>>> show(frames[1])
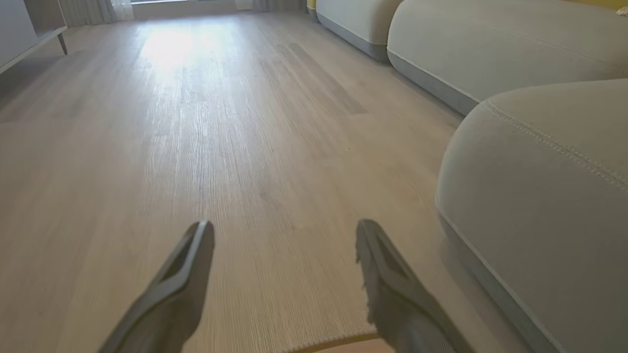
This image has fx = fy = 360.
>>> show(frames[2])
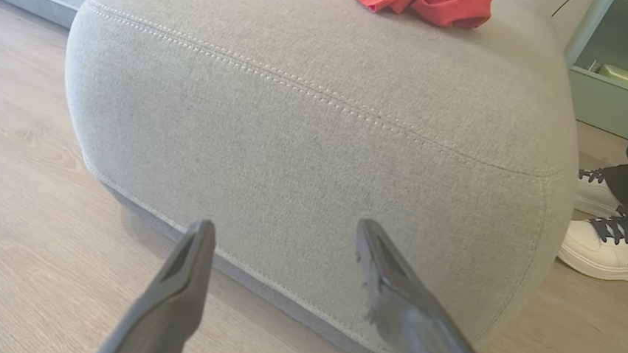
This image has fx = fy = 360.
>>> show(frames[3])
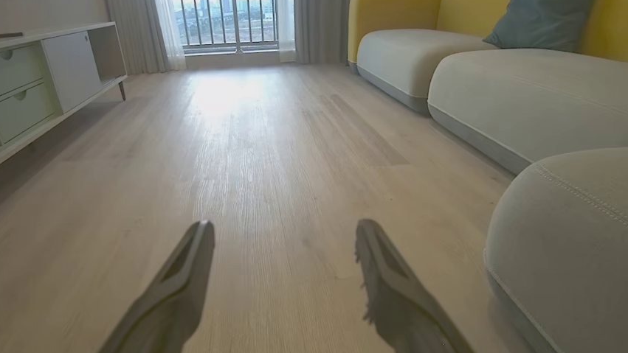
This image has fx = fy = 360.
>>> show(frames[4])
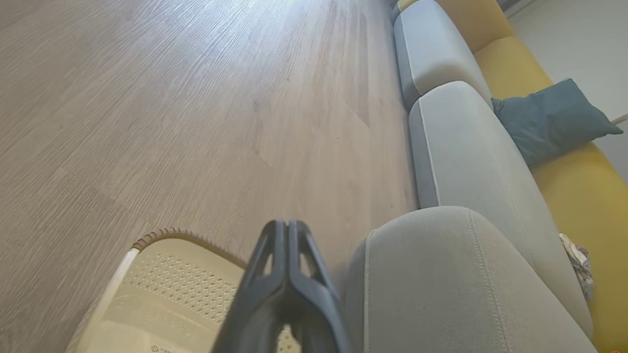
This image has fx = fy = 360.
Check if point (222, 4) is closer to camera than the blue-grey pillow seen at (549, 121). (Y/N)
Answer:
Y
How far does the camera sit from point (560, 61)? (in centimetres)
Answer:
266.1
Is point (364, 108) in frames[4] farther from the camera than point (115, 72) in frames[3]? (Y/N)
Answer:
N
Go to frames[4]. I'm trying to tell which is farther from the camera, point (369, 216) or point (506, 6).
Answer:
point (506, 6)
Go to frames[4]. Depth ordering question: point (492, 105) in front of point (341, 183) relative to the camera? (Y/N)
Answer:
N
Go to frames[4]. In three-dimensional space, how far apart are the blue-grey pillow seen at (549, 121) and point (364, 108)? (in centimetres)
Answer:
94.7
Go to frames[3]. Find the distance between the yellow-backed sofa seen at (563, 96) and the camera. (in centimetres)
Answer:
105.9
